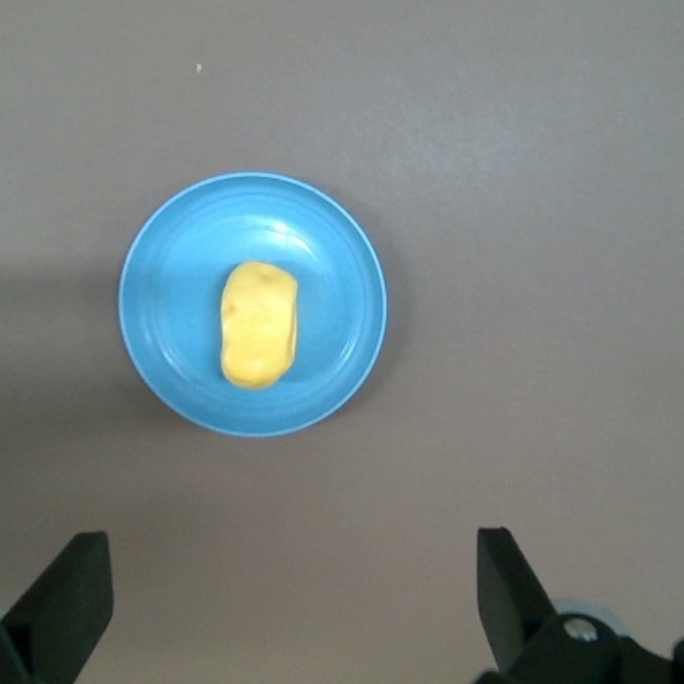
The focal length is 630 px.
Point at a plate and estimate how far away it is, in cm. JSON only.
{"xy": [232, 219], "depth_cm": 46.1}
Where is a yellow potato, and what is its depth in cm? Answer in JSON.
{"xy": [258, 303], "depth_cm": 43.2}
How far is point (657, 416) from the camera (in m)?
0.498
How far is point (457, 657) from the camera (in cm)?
53.4
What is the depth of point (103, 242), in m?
0.471
